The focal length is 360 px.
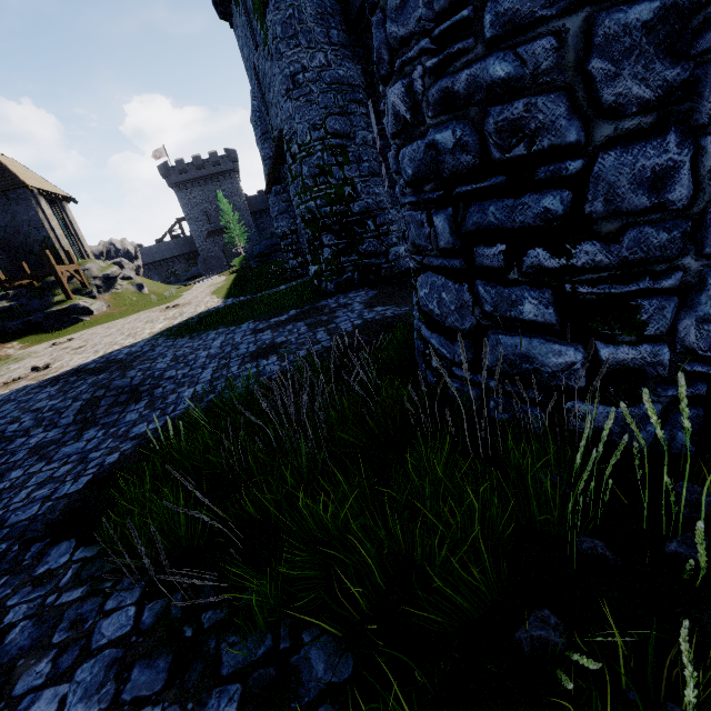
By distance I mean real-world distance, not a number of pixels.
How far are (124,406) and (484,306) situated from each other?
7384mm

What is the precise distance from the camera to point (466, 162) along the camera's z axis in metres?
3.14

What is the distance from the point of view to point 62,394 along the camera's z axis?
846 cm

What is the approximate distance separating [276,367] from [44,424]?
478cm

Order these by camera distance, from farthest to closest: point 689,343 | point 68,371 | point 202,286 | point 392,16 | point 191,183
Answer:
point 191,183 → point 202,286 → point 68,371 → point 392,16 → point 689,343

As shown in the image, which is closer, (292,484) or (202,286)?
(292,484)

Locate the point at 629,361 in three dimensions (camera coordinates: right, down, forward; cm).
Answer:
(215, 5, 280)

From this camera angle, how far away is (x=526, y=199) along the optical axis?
2879 mm

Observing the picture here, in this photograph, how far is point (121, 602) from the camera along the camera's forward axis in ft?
9.25

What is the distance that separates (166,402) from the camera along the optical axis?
7.03 metres

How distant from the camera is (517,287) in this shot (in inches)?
124

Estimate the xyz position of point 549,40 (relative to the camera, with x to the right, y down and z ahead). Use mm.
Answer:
(1352, -2196, 2479)

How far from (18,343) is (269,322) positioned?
1861 cm

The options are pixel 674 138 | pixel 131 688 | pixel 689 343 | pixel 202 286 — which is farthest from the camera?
pixel 202 286

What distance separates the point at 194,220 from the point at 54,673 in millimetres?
64303

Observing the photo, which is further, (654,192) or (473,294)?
(473,294)

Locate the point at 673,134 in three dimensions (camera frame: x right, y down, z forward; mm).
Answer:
(2140, -1483, 2391)

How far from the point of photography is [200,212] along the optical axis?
57.1m

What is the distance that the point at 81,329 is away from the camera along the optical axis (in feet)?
71.5

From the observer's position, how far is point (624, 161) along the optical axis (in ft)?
8.22

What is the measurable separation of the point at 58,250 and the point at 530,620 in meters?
35.8

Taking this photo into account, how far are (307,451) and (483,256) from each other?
107 inches
